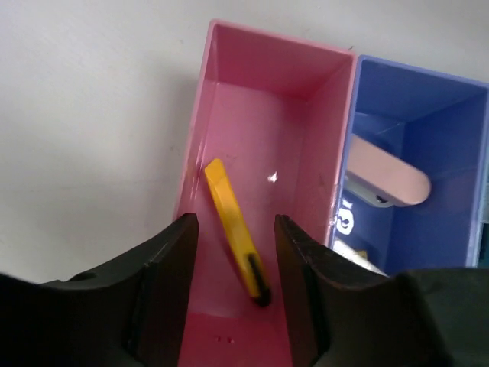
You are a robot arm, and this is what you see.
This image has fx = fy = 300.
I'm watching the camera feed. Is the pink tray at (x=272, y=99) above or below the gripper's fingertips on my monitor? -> above
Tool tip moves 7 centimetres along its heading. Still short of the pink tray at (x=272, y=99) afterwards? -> yep
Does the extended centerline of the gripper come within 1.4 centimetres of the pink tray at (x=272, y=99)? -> nope
